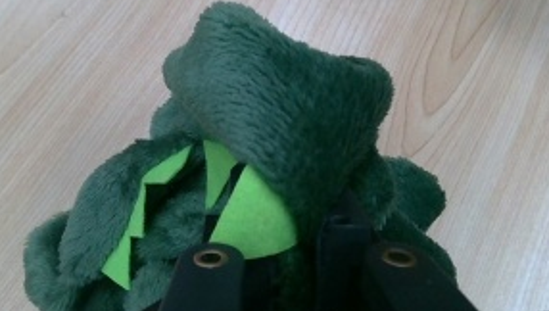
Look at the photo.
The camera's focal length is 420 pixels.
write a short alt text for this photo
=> a fuzzy dark green plush toy with bright green felt pieces lies on a wood-grain surface, with black gripper fingers at the bottom edge.
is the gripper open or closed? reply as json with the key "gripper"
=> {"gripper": "open"}
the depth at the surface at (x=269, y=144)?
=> 8.4cm
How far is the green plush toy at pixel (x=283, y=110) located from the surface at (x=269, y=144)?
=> 0.8cm
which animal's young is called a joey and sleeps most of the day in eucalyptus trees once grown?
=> the koala
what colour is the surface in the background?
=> it's a light beige wood colour.
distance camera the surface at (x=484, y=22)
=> 25.6cm
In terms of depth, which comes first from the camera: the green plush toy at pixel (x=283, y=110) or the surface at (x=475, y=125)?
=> The green plush toy at pixel (x=283, y=110)
